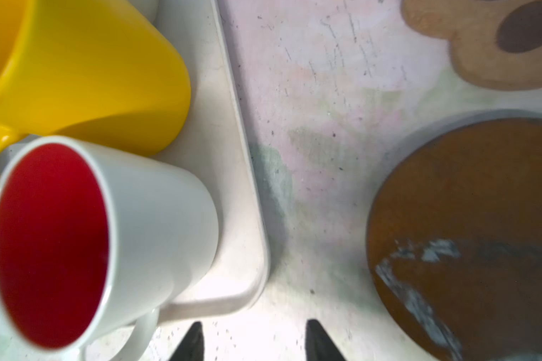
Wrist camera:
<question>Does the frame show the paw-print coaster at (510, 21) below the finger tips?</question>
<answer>no</answer>
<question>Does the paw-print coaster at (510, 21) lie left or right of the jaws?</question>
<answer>right</answer>
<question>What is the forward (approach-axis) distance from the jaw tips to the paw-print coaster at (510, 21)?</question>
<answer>7.5 centimetres</answer>
